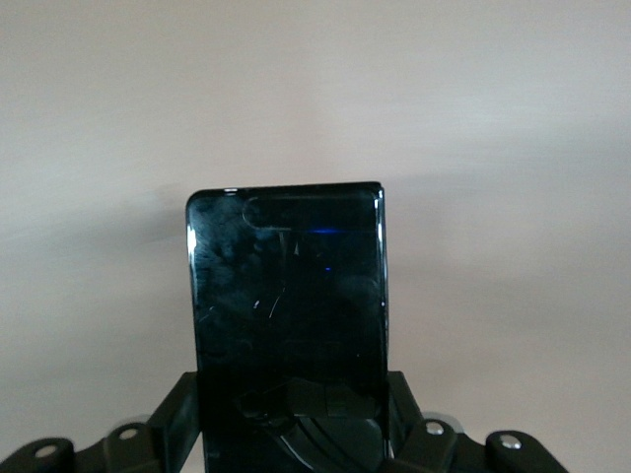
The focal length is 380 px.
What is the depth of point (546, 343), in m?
0.230
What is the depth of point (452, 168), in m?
0.212
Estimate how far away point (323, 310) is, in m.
0.133
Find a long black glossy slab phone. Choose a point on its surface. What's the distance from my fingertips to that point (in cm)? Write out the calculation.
Where the fingertips would meet: at (294, 385), depth ≈ 16.4 cm
Long black glossy slab phone: at (288, 260), depth ≈ 13.2 cm
Forward = object depth − fingertip depth = 13.2 − 16.4 = -3.2 cm
Right of the fingertips ≈ 0.0 cm
Down from the fingertips ≈ -5.5 cm
Distance = √(forward² + right² + down²) = √((-3.2)² + 0.0² + (-5.5)²) = 6.4 cm
